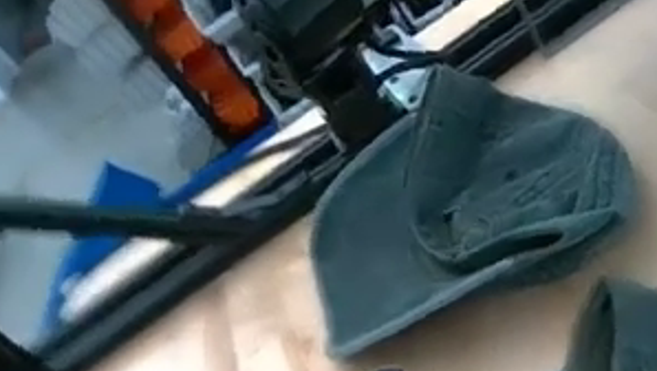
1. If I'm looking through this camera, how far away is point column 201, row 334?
571 millimetres
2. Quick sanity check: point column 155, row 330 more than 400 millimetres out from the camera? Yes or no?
yes
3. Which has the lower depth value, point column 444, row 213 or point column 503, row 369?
point column 503, row 369
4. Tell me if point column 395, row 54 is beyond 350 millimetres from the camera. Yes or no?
yes
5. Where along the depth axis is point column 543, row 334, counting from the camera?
362 millimetres
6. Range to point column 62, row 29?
2699 millimetres
